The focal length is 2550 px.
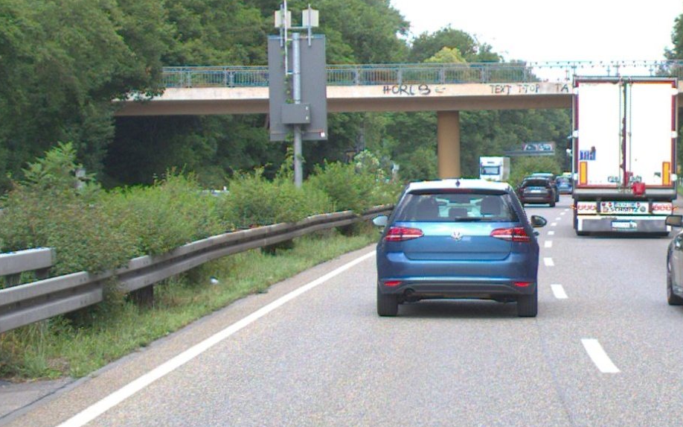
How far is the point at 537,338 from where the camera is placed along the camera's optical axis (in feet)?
81.6

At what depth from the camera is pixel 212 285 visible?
107 feet

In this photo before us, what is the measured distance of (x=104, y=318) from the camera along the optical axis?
912 inches

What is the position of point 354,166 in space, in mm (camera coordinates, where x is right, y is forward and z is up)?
(317, 61165, 1111)

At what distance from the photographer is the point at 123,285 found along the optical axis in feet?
75.2

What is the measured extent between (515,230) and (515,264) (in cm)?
36

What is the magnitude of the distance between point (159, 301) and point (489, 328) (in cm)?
368

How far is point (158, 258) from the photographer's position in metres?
24.4

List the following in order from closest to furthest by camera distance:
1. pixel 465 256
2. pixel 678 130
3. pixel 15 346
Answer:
pixel 15 346 → pixel 465 256 → pixel 678 130

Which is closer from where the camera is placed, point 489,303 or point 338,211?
point 489,303

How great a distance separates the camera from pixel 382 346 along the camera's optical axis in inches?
939

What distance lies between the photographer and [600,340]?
24.3 m

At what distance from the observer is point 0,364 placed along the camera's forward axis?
64.5 feet

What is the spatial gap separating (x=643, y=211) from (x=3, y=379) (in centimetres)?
4387

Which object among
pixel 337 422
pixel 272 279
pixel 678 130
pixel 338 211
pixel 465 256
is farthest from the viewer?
pixel 678 130

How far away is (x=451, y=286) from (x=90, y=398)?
790 centimetres

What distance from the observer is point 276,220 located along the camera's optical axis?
42.5 m

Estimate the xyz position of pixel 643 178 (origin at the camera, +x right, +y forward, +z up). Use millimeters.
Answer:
(7395, 62056, 842)

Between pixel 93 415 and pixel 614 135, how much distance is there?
46.2 meters

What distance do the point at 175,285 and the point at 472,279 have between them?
10.2ft

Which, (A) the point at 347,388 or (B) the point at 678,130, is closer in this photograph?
(A) the point at 347,388

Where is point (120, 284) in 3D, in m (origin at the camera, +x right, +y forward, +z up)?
(-1.97, 22.79, -0.63)

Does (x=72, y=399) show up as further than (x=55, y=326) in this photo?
No
